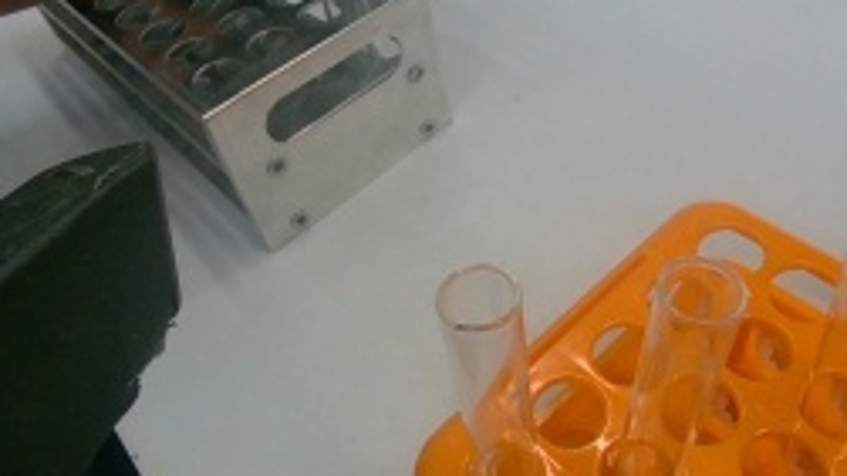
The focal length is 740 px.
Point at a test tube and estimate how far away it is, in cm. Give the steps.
Location: (480, 298)
Endpoints: (458, 393), (528, 383)
Size in the image = sqrt((528 - 458)^2 + (393 - 383)^2) = 71 px
True size: about 1.3 cm
Distance from the camera = focal length * true size / size in the image = 740 * 1.3 / 71 = 13.5 cm
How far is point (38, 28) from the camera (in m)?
0.46
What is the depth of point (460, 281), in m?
0.13
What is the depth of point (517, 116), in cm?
33.5
